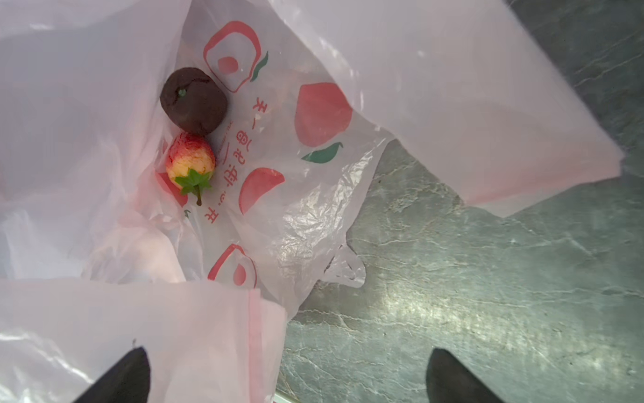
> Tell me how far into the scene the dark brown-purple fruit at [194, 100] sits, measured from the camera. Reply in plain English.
The dark brown-purple fruit at [194, 100] sits 278 millimetres from the camera.
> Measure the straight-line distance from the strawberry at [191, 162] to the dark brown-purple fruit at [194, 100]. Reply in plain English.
distance from the strawberry at [191, 162] to the dark brown-purple fruit at [194, 100] is roughly 55 millimetres
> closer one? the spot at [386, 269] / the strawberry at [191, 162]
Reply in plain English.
Comparing the spot at [386, 269] with the strawberry at [191, 162], the nearer to the camera is the spot at [386, 269].
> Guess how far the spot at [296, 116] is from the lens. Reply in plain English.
The camera is separated from the spot at [296, 116] by 269 millimetres.
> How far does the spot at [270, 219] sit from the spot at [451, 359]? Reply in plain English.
distance from the spot at [451, 359] to the spot at [270, 219] is roughly 217 millimetres
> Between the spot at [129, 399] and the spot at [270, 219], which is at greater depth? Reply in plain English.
Measured from the camera, the farther of the spot at [129, 399] and the spot at [270, 219] is the spot at [270, 219].
